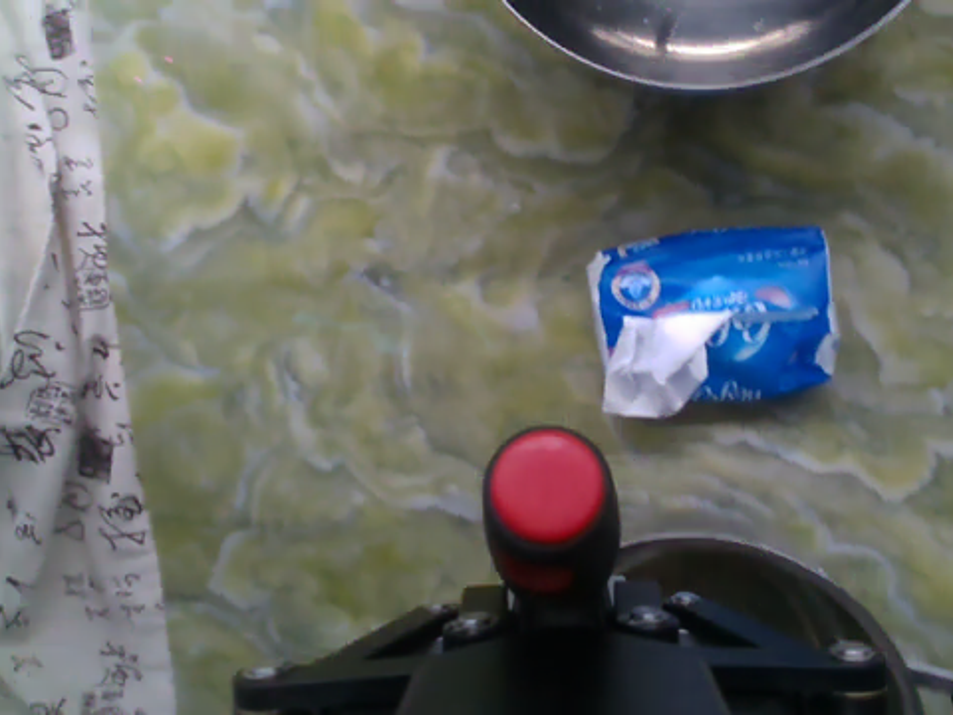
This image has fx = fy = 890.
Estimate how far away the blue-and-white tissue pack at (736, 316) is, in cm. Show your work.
Real size: about 14.3 cm
Edges: (599, 334), (833, 304)
Size in pixels = sqrt((833 - 599)^2 + (334 - 304)^2) = 236 px
Distance from the camera = focal length * real size / size in pixels = 890 * 14.3 / 236 = 53.9 cm
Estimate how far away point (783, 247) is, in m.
0.547
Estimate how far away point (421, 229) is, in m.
0.603
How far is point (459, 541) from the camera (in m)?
0.618
